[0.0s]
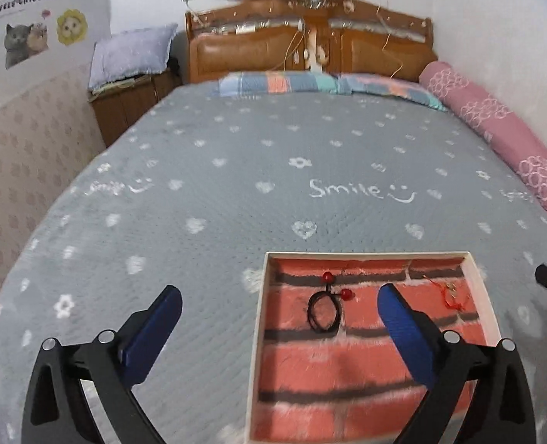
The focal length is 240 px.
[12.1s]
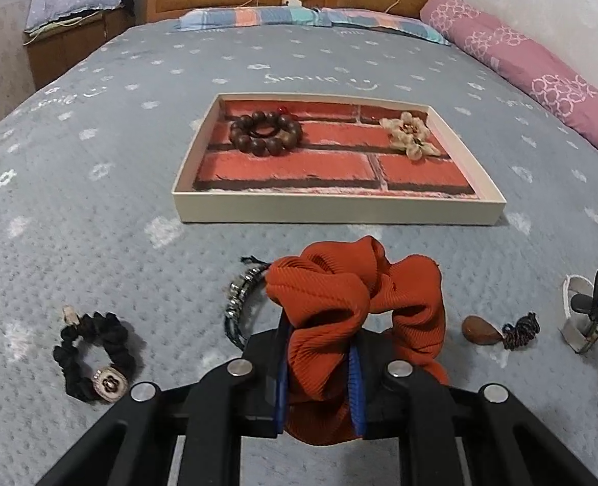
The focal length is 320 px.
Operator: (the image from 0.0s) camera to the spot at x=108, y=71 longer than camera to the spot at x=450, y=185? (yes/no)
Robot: Yes
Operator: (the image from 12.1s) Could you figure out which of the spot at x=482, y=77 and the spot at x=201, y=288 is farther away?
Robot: spot at x=482, y=77
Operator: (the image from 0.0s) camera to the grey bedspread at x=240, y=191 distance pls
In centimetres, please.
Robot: 47.9
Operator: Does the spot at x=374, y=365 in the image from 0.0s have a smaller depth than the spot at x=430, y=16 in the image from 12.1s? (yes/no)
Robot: Yes
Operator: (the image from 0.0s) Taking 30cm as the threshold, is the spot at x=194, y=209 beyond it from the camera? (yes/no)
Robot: Yes
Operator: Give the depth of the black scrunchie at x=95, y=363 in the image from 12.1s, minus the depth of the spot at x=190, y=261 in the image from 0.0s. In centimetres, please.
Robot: -17.0
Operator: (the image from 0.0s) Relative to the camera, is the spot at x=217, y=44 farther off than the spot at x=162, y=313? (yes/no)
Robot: Yes
